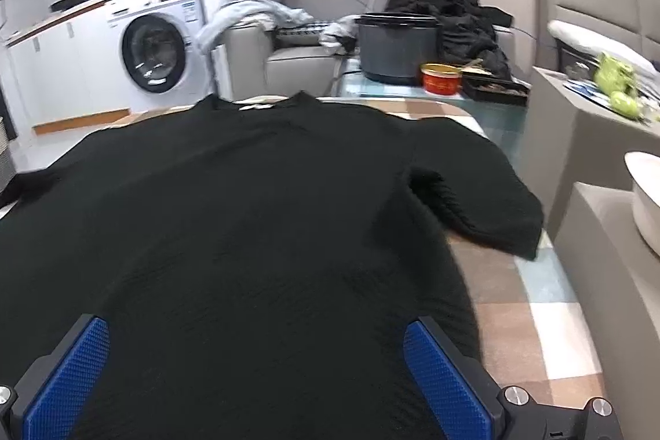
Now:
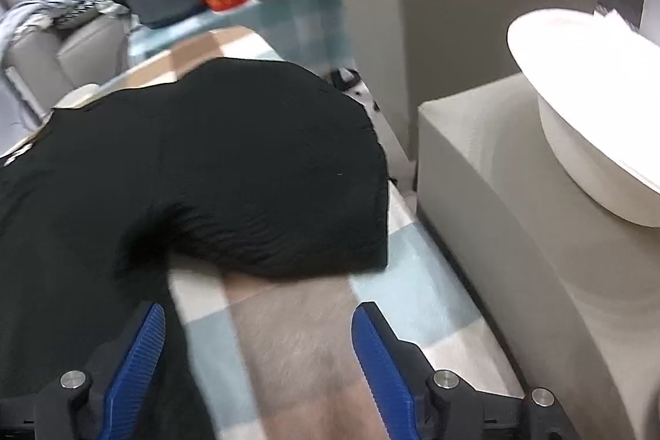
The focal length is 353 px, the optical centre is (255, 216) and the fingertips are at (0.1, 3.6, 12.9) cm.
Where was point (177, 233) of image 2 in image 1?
[429, 190]
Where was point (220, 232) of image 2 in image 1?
[454, 200]
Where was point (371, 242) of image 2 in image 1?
[529, 244]
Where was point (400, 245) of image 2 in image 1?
[544, 253]
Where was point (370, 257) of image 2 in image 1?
[527, 251]
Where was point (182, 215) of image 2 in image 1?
[436, 182]
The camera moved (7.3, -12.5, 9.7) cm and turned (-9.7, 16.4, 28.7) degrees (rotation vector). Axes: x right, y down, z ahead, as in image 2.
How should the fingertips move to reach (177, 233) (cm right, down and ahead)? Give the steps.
Match in image 1: (429, 190)
Lens distortion: too large to triangulate
Estimated depth ≈ 19.1 cm
Right of the camera = (x - centre x) * depth / focal length = (177 - 255) * 19.1 / 353 = -4.2 cm
Down from the camera = (y - centre y) * depth / focal length = (233 - 216) * 19.1 / 353 = 0.9 cm
From the fingertips = (right, down, depth) - fingertips = (-4.2, 0.9, 19.1) - (0.1, 3.6, 12.9) = (-4.3, -2.7, 6.2) cm
Between the fingers? no
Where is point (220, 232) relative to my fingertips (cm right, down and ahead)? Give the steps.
Match in image 1: (454, 200)
Lens distortion: too large to triangulate
Estimated depth ≈ 18.3 cm
Right of the camera = (x - centre x) * depth / focal length = (220 - 255) * 18.3 / 353 = -1.8 cm
Down from the camera = (y - centre y) * depth / focal length = (232 - 216) * 18.3 / 353 = 0.8 cm
From the fingertips = (right, down, depth) - fingertips = (-1.8, 0.8, 18.3) - (0.1, 3.6, 12.9) = (-1.9, -2.8, 5.4) cm
Between the fingers? no
